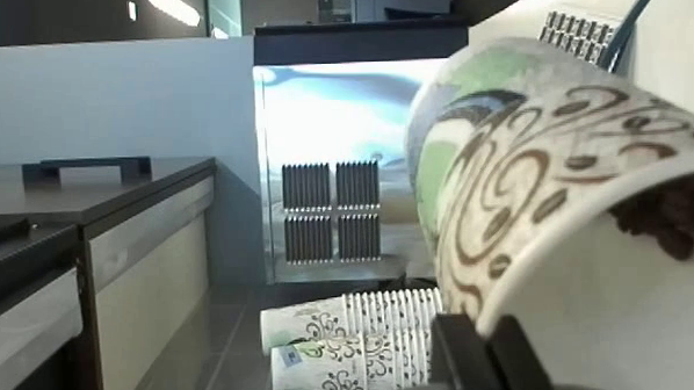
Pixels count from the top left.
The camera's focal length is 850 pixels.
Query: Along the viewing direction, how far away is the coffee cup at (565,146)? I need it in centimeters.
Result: 17.2 cm
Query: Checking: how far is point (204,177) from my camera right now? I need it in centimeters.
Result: 223.4 cm
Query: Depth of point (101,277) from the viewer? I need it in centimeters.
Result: 124.8 cm
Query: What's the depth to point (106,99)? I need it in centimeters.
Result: 234.0 cm
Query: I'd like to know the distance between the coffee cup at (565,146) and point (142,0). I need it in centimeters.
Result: 582.2 cm
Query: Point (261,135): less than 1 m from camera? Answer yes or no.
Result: no
